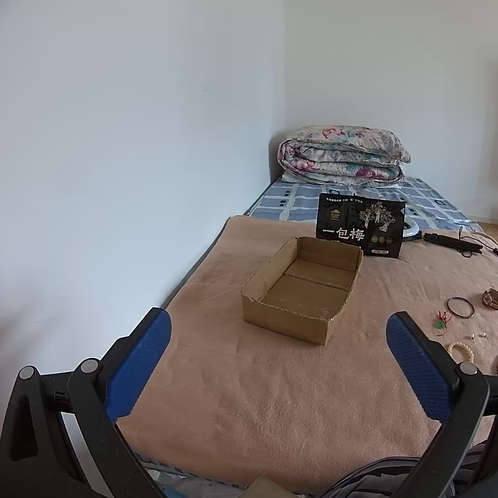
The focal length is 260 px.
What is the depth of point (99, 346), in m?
0.32
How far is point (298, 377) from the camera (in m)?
0.35
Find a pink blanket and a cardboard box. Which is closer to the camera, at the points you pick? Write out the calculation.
Pink blanket: pixel (239, 402), depth ~ 30.5 cm
Cardboard box: pixel (297, 295), depth ~ 51.4 cm
Compare the depths: 30.5 < 51.4
Closer: pink blanket
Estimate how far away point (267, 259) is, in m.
0.65
